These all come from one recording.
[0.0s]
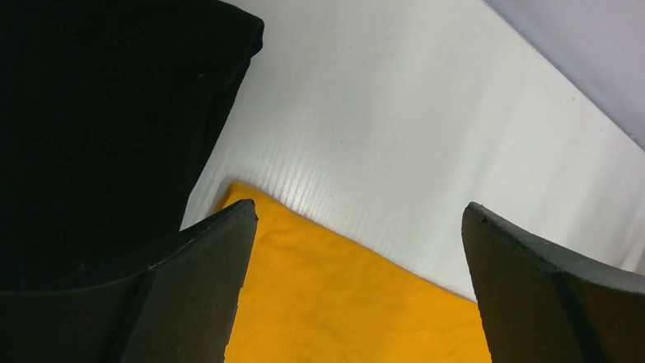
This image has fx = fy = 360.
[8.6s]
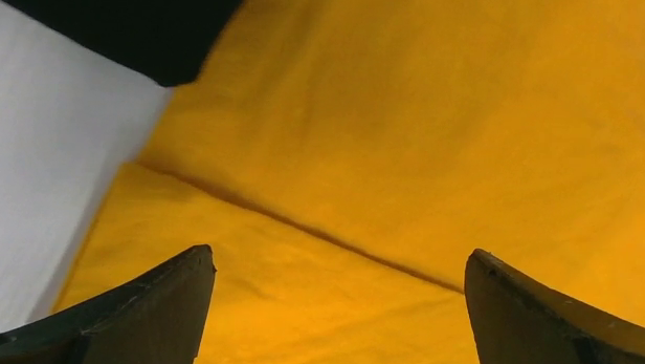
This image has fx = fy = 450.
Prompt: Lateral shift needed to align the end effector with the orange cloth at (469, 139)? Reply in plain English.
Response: Should be 0.057 metres right.

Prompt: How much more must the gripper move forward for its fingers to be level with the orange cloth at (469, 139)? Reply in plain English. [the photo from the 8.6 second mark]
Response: 0.061 metres or so.

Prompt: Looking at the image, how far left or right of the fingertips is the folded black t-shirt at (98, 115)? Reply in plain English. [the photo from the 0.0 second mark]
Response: 0.103 metres left to line up with the folded black t-shirt at (98, 115).

